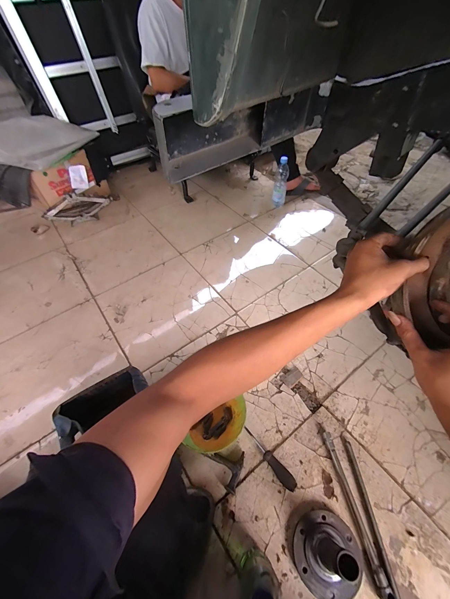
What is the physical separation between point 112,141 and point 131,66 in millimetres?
378

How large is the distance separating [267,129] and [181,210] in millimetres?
834

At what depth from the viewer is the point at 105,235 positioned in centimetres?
119.3

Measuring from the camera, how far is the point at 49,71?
118.8cm

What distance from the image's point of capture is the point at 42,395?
0.726m

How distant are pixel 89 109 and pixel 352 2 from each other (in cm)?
144.8

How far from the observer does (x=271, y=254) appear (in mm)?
1082

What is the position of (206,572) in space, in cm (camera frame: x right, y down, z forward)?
(-3.9, 55.8, 50.3)

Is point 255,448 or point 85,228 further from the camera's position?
point 85,228

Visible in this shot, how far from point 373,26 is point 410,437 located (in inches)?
35.99

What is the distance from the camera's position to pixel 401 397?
2.353 feet

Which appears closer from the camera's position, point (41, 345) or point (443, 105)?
point (443, 105)

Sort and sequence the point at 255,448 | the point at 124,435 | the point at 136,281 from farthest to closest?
the point at 136,281, the point at 255,448, the point at 124,435

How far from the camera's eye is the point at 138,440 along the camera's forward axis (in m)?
0.220

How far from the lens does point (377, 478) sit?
598 millimetres

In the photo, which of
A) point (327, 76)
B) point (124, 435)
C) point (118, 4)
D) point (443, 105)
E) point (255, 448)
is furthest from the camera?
point (118, 4)

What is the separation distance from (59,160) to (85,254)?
40.9cm

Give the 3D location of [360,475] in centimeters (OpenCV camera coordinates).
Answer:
(33.2, 43.0, 60.1)

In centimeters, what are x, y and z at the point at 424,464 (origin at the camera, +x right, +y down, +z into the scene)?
(50.4, 41.6, 62.1)

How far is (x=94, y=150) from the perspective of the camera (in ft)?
4.470

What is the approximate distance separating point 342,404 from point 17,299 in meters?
1.163

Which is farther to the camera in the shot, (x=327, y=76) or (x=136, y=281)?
(x=136, y=281)

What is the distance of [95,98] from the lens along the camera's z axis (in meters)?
1.356
